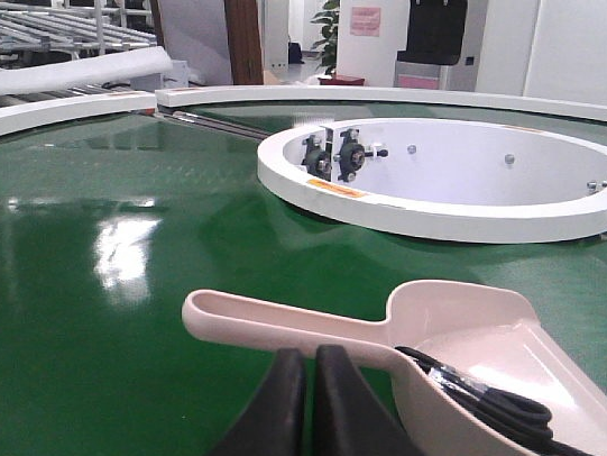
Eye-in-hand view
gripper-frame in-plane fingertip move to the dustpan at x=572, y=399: 7in right; 7in down
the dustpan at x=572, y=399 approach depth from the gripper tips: 8in
